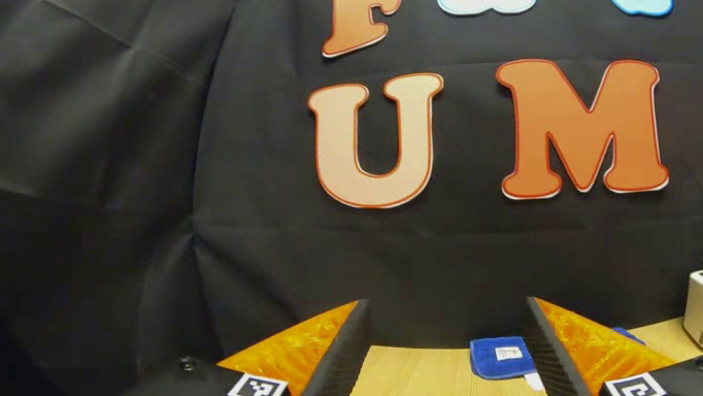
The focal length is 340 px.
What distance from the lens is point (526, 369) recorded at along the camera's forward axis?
1.562 feet

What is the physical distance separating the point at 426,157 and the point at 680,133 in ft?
1.793

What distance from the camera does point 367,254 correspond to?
0.702 meters

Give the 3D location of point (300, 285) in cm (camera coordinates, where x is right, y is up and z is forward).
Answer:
(-12.9, -23.0, 75.2)

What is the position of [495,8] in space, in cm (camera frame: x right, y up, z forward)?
(29.9, 49.1, 58.1)

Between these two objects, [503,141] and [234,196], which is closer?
[503,141]

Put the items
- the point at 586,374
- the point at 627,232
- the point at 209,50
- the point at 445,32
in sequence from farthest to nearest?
the point at 209,50, the point at 445,32, the point at 627,232, the point at 586,374

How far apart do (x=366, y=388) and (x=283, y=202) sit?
47.2 cm

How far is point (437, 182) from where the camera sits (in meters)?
0.643

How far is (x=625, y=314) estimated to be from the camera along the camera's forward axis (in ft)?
1.604

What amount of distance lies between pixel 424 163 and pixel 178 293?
67.1 centimetres

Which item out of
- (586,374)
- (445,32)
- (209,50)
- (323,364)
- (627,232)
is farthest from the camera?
(209,50)

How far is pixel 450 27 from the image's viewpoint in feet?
2.033

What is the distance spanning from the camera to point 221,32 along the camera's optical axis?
2.575 ft

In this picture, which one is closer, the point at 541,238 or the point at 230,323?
the point at 541,238

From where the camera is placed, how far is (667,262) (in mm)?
428

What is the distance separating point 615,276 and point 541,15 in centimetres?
68.7

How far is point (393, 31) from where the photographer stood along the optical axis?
26.15 inches

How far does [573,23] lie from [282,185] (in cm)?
79.1

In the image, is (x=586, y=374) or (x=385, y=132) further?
(x=385, y=132)

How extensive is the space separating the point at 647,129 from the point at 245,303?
1.009 meters

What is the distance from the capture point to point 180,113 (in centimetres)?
70.9

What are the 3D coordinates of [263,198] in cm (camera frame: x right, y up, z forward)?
(-21.0, -0.5, 76.1)
